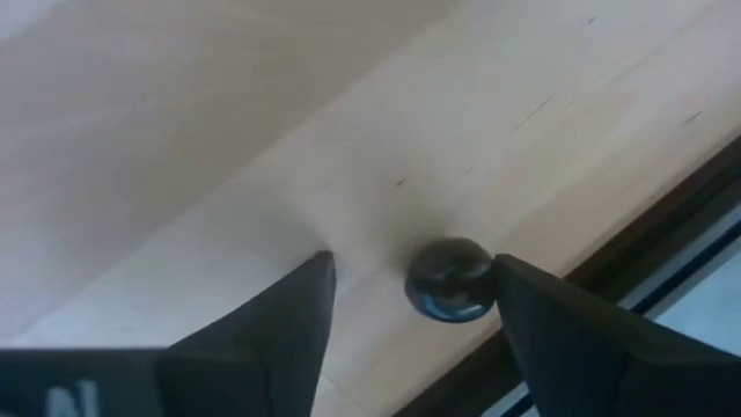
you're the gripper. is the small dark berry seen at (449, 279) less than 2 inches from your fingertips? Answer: Yes.
